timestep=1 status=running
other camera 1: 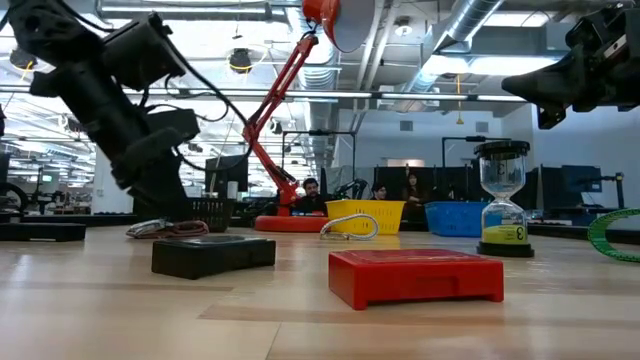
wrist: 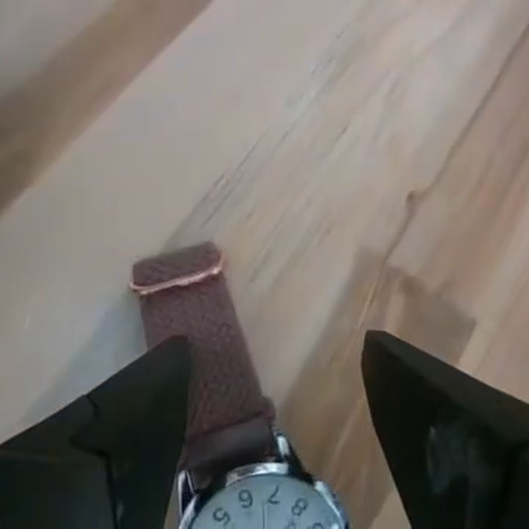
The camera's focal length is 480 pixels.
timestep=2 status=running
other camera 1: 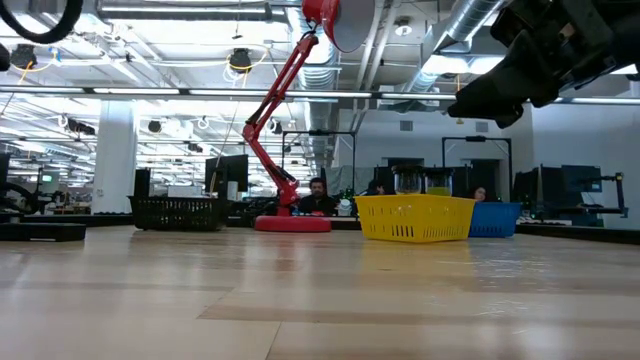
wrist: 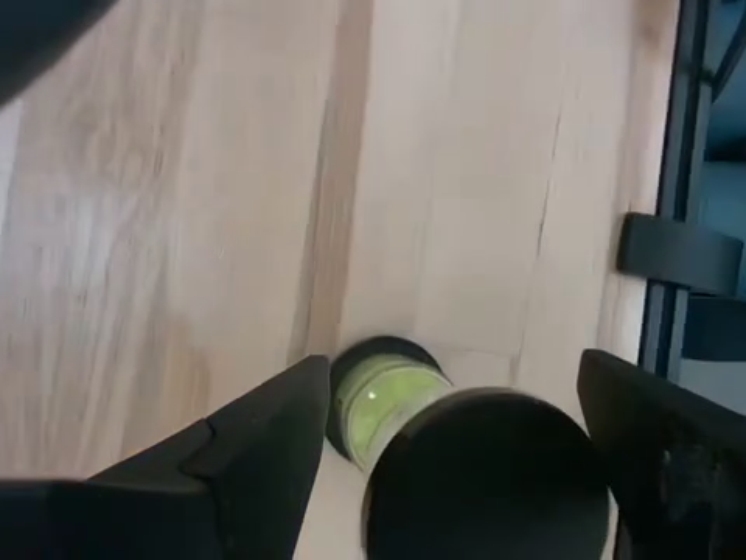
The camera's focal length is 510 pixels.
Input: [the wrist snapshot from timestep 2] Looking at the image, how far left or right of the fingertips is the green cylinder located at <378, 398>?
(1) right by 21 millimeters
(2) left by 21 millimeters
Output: 2
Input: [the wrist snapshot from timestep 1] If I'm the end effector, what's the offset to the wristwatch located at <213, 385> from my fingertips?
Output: left by 16 millimeters / down by 8 millimeters / back by 2 millimeters
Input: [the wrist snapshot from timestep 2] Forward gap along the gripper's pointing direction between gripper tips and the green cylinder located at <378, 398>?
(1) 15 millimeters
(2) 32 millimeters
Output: 2
